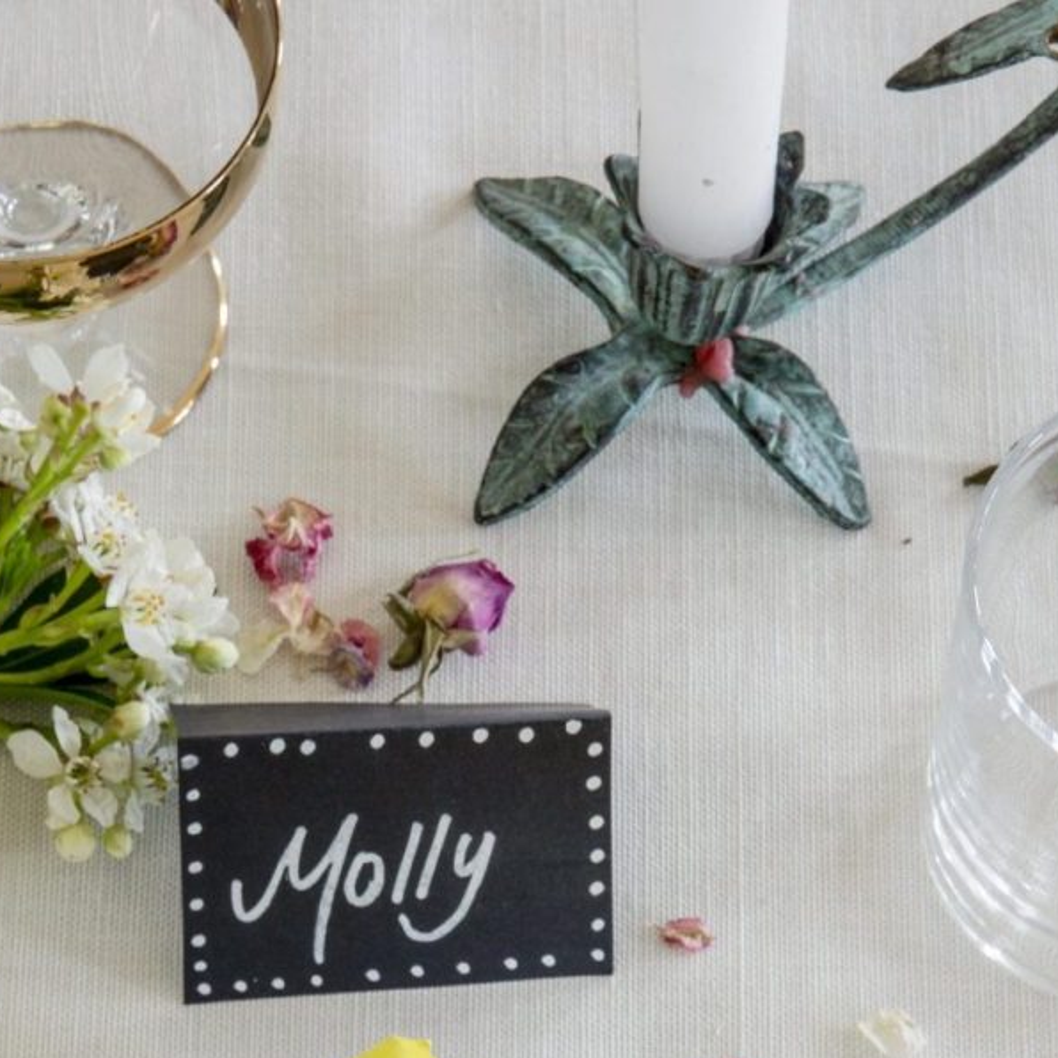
<question>Range to the black place card at (389, 845)?
a: 32 centimetres b: 68 centimetres</question>
<answer>b</answer>
<question>Figure out the length of the black place card at (389, 845).
a: 8 centimetres b: 13 centimetres</question>
<answer>a</answer>
